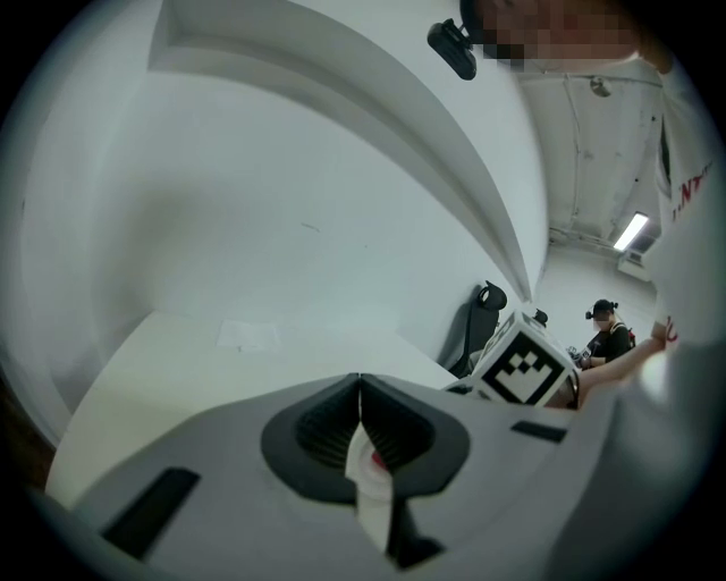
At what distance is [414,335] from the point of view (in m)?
0.775

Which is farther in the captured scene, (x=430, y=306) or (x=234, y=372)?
(x=430, y=306)

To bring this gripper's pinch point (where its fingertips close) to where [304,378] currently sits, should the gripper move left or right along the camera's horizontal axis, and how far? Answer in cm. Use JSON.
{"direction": "left", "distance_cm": 12.0}

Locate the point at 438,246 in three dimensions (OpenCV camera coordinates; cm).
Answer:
(31.3, -18.3, 66.9)

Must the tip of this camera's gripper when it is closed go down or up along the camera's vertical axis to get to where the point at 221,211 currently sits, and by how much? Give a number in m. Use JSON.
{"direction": "up", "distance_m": 0.220}

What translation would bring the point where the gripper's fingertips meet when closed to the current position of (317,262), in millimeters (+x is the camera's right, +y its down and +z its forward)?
(-128, -126, 322)

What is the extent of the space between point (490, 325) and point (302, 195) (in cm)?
131.6

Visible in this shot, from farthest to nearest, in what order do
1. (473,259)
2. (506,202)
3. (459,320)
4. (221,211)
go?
(459,320)
(473,259)
(506,202)
(221,211)

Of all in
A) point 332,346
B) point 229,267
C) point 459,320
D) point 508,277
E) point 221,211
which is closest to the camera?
point 221,211

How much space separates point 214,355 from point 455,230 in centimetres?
91.8

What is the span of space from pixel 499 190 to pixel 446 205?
259 millimetres

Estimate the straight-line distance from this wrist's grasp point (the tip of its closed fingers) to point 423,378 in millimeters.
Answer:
400

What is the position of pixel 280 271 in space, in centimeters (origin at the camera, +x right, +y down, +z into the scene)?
(-20.0, -4.6, 39.0)

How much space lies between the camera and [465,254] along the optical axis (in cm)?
81.1

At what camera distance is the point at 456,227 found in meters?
0.700

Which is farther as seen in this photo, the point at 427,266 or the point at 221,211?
the point at 427,266

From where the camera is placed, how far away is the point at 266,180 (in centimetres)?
30.8

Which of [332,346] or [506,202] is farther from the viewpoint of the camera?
[506,202]

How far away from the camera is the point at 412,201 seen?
527 millimetres

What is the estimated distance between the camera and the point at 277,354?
1.068 feet

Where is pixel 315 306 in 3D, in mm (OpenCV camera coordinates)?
(-133, 46, 469)

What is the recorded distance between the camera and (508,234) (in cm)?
85.6

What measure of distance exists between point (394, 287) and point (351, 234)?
25.1 centimetres

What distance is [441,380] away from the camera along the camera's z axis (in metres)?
0.441

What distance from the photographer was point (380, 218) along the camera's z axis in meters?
0.487

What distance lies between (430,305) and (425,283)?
0.135 m

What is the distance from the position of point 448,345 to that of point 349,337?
839 millimetres
